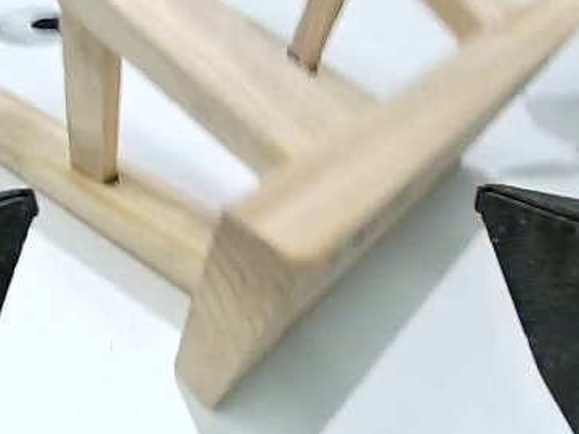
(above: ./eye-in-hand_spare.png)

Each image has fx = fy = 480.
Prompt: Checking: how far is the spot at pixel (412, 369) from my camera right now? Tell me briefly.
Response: Somewhere near 238 mm.

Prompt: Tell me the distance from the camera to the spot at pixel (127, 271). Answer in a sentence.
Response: I'd estimate 249 mm.

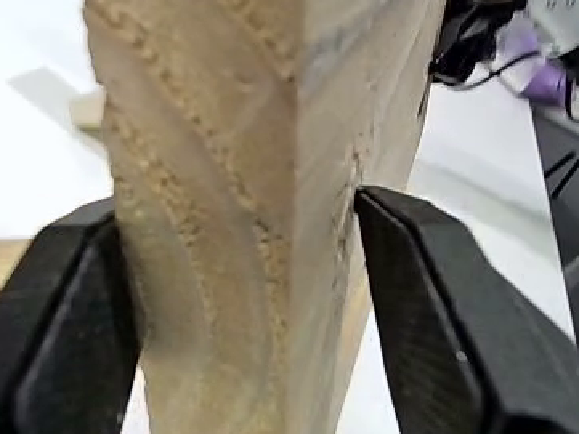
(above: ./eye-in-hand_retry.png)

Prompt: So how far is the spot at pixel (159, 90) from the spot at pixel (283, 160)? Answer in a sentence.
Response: It's about 19 mm.

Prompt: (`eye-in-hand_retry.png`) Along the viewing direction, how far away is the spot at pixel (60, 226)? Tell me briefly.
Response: 77 mm, roughly.

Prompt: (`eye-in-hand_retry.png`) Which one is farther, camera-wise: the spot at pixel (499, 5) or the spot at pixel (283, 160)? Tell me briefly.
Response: Probably the spot at pixel (499, 5).

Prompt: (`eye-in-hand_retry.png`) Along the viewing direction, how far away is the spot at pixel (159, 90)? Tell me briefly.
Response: 63 mm.

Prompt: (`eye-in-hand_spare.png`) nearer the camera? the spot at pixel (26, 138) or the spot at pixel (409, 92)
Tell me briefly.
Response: Should be the spot at pixel (409, 92).

